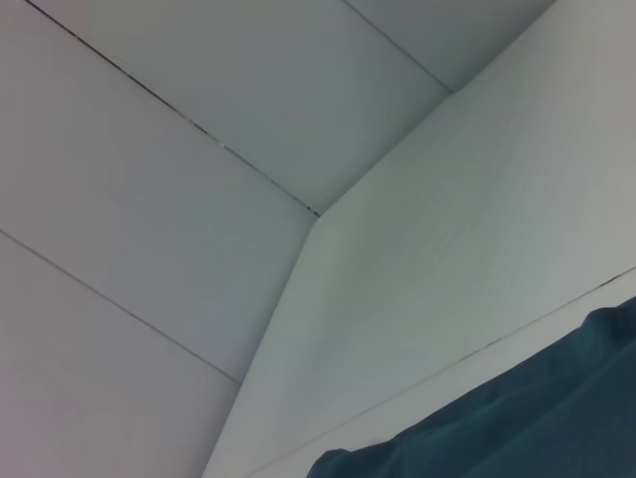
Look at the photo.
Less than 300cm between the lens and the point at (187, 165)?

Yes

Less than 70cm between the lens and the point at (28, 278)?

No

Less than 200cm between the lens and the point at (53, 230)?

Yes

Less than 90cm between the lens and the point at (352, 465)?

Yes

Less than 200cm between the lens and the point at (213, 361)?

Yes

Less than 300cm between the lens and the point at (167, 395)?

Yes

